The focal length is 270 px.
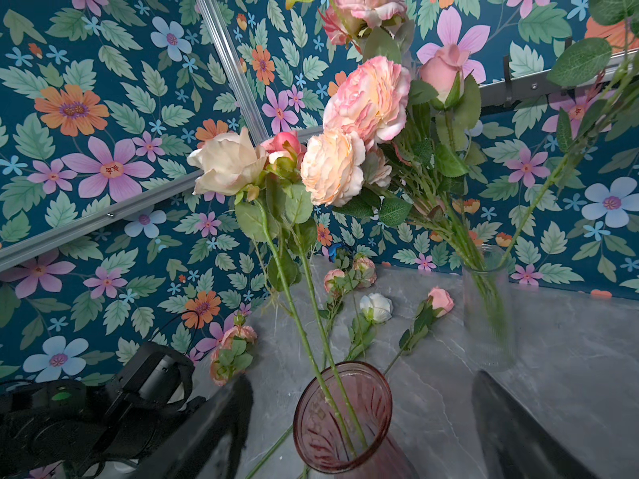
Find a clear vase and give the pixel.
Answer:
[487,306]

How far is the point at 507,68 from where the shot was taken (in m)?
0.40

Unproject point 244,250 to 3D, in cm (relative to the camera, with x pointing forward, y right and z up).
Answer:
(90.1, -23.4, -3.2)

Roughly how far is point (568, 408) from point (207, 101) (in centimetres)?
99.2

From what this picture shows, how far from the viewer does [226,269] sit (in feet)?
2.83

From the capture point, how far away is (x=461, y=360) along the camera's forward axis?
0.48 meters

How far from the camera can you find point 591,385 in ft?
1.20

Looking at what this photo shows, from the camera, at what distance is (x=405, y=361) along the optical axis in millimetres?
521

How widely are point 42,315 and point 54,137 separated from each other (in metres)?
0.32

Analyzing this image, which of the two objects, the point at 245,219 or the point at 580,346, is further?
the point at 580,346

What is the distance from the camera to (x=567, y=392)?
371 millimetres

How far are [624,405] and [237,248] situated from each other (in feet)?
2.95

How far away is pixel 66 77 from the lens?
591 millimetres

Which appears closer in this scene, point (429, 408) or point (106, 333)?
point (429, 408)

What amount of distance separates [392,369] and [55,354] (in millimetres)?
681

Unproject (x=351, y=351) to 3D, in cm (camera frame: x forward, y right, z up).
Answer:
(57.5, 7.2, -22.3)

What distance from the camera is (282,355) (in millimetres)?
659

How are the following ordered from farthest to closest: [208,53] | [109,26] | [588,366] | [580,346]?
[208,53] > [109,26] > [580,346] > [588,366]
